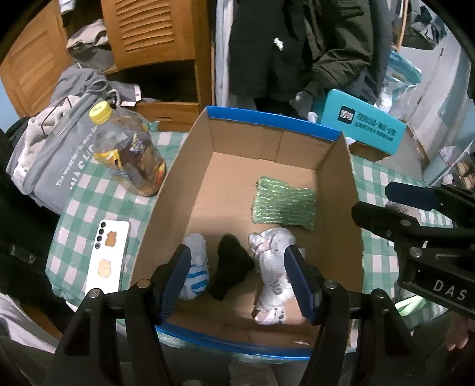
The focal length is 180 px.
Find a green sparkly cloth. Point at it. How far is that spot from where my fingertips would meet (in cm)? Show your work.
Where the fingertips would meet: at (236, 247), depth ≈ 13.1 cm
Green sparkly cloth: at (282, 202), depth ≈ 28.9 cm
Forward = object depth - fingertip depth = 28.9 - 13.1 = 15.8 cm
Right of the fingertips ≈ 7.4 cm
Down from the fingertips ≈ -3.1 cm
Distance = sqrt(forward^2 + right^2 + down^2) = sqrt(15.8^2 + 7.4^2 + (-3.1)^2) = 17.7 cm
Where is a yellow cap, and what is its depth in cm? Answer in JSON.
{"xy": [101, 113], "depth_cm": 15.8}
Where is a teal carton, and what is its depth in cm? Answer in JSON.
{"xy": [359, 124], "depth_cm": 43.6}
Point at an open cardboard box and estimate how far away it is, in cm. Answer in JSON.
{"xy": [267, 118], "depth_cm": 25.7}
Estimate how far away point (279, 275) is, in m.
0.21
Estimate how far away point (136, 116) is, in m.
0.71
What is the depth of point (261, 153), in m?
0.33
